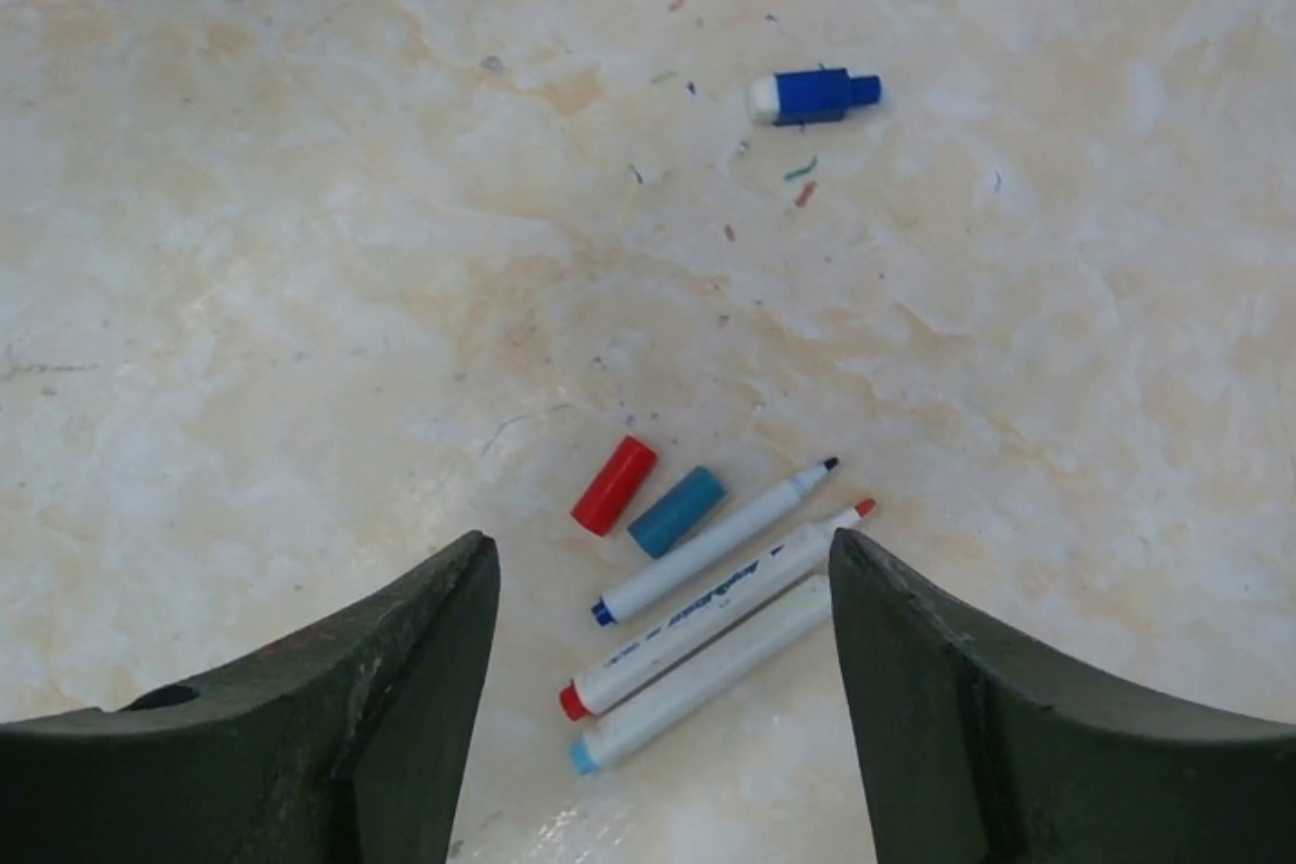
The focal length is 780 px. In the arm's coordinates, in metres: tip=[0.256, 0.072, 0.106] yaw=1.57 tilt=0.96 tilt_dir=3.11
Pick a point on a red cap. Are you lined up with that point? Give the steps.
Red cap: at (602, 505)
Going straight down, the gripper lands at: (655, 534)
Gap right in the image ≈ -0.016 m
Gap up in the image ≈ 0.008 m
Image right, in the arm's axes = (cos(yaw), sin(yaw)) = (cos(1.57), sin(1.57)) = (0.001, 1.000)
Image up, in the arm's axes = (-sin(yaw), cos(yaw)) = (-1.000, 0.001)
Move = gap right · image right + gap up · image up = -0.016 · (0.001, 1.000) + 0.008 · (-1.000, 0.001) = (-0.008, -0.016) m
Target = tip + move = (0.256, 0.072) + (-0.008, -0.016) = (0.248, 0.056) m
Length of the move = √((-0.008)² + (-0.016)²) = 0.018 m
Lined up (within 0.02 m)? 0.018 < 0.02, so yes
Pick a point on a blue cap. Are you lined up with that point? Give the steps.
Blue cap: at (682, 507)
Going straight down, the gripper lands at: (655, 534)
Gap right in the image ≈ 0.008 m
Gap up in the image ≈ 0.008 m
Image right, in the arm's axes = (cos(yaw), sin(yaw)) = (cos(1.57), sin(1.57)) = (0.001, 1.000)
Image up, in the arm's axes = (-sin(yaw), cos(yaw)) = (-1.000, 0.001)
Move = gap right · image right + gap up · image up = 0.008 · (0.001, 1.000) + 0.008 · (-1.000, 0.001) = (-0.008, 0.008) m
Target = tip + move = (0.256, 0.072) + (-0.008, 0.008) = (0.248, 0.080) m
Length of the move = √((-0.008)² + 0.008²) = 0.011 m
Lined up (within 0.02 m)? 0.011 < 0.02, so yes
